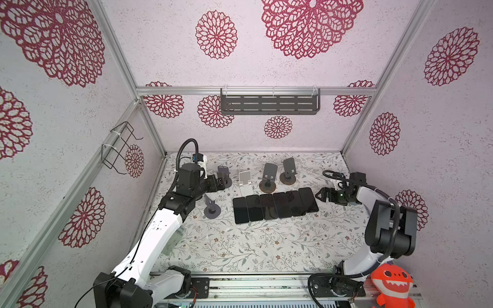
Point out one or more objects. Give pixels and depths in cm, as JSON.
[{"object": "front black smartphone", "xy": [281, 201], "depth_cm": 100.9}, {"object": "back centre black smartphone", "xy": [242, 217], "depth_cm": 94.8}, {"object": "black smartphone on wooden stand", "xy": [255, 209], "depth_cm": 99.0}, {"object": "wooden base phone stand", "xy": [267, 185], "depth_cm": 106.1}]
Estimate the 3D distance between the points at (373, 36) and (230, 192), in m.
0.947
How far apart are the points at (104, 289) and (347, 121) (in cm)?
125.9
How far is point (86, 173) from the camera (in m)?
0.654
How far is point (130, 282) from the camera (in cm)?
38.9
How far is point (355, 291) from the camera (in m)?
0.680
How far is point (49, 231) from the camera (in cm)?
52.0
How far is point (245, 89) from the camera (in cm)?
94.0
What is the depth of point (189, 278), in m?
0.675
